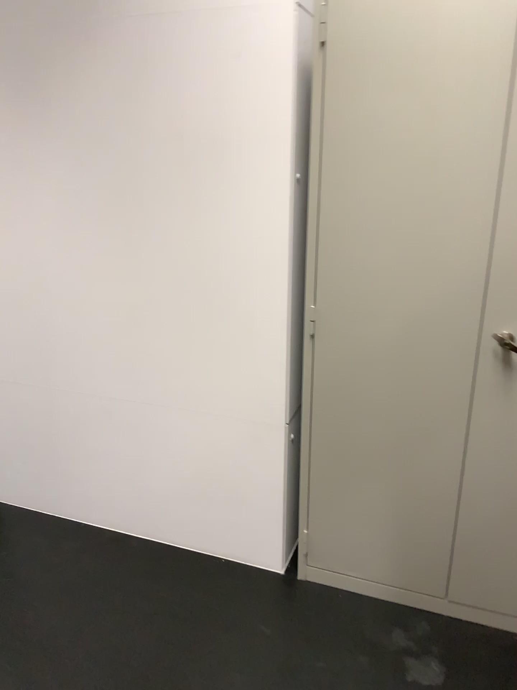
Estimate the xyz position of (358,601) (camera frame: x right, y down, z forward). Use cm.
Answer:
(34, 88, 191)

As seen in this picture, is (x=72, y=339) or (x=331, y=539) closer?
(x=331, y=539)

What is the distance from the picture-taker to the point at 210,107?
1676 mm

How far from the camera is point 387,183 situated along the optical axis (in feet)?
5.09

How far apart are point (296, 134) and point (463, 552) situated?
1.37 m

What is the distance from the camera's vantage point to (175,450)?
2.09 metres

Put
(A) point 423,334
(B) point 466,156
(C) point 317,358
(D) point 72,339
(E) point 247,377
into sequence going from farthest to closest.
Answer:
(D) point 72,339 > (E) point 247,377 > (C) point 317,358 > (A) point 423,334 > (B) point 466,156

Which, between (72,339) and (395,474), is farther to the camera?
(72,339)

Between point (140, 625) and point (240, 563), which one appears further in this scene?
point (240, 563)

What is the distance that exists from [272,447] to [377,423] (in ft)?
1.25

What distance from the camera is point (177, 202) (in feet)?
5.90

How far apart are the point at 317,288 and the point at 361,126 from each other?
0.47 meters

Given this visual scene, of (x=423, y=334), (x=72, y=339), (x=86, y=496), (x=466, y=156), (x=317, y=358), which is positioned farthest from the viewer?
(x=86, y=496)

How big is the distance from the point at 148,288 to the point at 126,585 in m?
1.03

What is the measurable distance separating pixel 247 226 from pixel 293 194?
0.57 feet

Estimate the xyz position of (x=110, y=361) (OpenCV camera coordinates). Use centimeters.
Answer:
(-53, 9, 207)

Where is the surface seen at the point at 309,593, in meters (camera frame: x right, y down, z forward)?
(0.18, 0.87, 1.95)

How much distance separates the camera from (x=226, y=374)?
192 cm

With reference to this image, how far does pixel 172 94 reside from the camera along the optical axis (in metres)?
1.70

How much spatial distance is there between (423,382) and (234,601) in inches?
38.2

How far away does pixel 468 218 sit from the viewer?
4.94 feet

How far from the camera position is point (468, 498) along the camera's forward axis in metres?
1.73

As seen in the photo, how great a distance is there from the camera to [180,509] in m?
2.15
